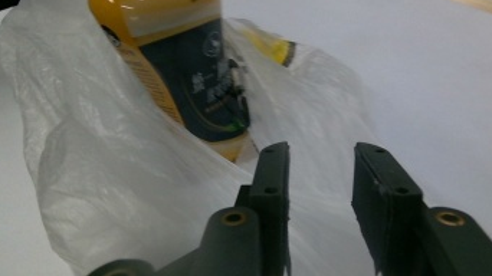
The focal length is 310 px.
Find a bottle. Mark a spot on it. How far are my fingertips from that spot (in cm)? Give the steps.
Where the fingertips would meet: pixel (319, 167), depth ~ 11.2 cm
Bottle: pixel (176, 42), depth ~ 14.2 cm
Forward = object depth - fingertip depth = 14.2 - 11.2 = 3.0 cm
Right of the fingertips ~ -6.3 cm
Down from the fingertips ~ -5.5 cm
Distance = sqrt(forward**2 + right**2 + down**2) = sqrt(3.0**2 + (-6.3)**2 + (-5.5)**2) = 8.9 cm
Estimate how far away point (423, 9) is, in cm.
34.4
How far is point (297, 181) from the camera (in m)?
0.218
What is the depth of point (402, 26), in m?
0.326
